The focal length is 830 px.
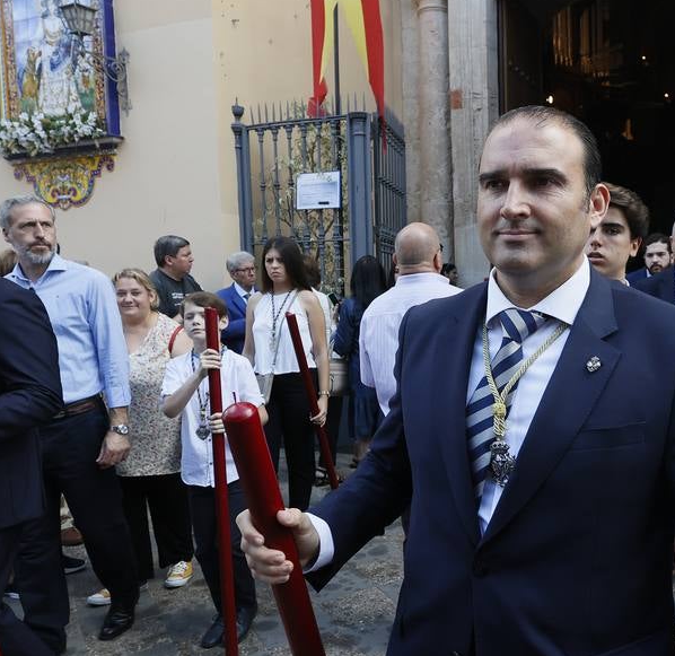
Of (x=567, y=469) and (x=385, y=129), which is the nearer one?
(x=567, y=469)

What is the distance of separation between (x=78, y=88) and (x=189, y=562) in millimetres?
6087

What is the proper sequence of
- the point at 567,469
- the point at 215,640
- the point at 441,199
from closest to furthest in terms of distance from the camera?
the point at 567,469
the point at 215,640
the point at 441,199

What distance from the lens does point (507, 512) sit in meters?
1.37

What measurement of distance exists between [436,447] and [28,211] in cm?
266

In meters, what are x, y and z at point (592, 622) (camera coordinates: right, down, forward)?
(0.42, 0.49, 1.39)

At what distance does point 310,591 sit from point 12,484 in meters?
2.03

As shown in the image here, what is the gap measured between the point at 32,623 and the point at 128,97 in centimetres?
655

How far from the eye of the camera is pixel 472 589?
1.43 metres

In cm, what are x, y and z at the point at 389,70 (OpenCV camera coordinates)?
(69, -341, 1103)

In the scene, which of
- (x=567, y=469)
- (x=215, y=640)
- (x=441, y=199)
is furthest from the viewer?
(x=441, y=199)

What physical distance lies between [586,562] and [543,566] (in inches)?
2.7

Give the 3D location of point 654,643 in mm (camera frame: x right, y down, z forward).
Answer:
(546, 544, 1445)

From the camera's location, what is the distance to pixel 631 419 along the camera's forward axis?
136 cm

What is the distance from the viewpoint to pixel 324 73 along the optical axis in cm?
985

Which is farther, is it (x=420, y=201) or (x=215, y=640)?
(x=420, y=201)

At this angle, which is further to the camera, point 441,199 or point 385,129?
point 441,199

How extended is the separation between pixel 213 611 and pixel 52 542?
94 centimetres

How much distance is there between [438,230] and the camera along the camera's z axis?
10763mm

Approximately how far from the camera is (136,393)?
427 centimetres

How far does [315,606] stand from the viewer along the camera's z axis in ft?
13.4

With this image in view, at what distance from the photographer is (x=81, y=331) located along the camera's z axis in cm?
376

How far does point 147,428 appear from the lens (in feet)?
13.8
